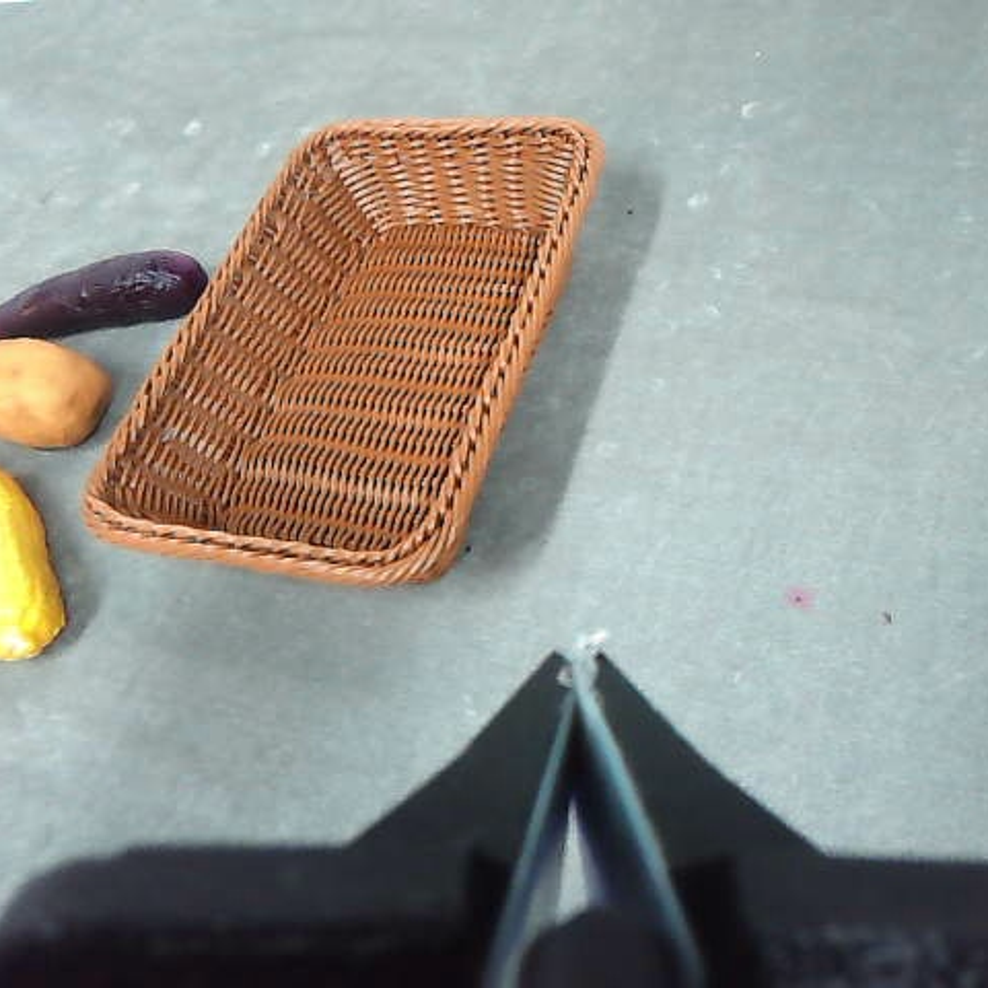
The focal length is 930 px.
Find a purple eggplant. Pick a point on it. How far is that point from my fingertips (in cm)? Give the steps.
Where the fingertips would meet: at (587, 670), depth ≈ 13.4 cm
Purple eggplant: at (95, 295), depth ≈ 56.7 cm
Forward = object depth - fingertip depth = 56.7 - 13.4 = 43.3 cm
Right of the fingertips ≈ -29.9 cm
Down from the fingertips ≈ -14.5 cm
Straight-line distance = sqrt(forward^2 + right^2 + down^2) = sqrt(43.3^2 + (-29.9)^2 + (-14.5)^2) = 54.6 cm
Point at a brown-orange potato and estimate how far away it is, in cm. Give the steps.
Location: (36, 394)
Edge pixels: (16, 444), (50, 343)
Size in pixels = sqrt((50 - 16)^2 + (444 - 343)^2) = 107 px
Physical size ≈ 6.0 cm
Distance = focal length * physical size / size in pixels = 930 * 6.0 / 107 = 52.1 cm
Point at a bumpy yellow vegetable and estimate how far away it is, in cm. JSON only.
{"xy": [3, 562], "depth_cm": 45.7}
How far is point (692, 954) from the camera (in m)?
0.067
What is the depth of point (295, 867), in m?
0.056
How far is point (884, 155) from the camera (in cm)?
53.4
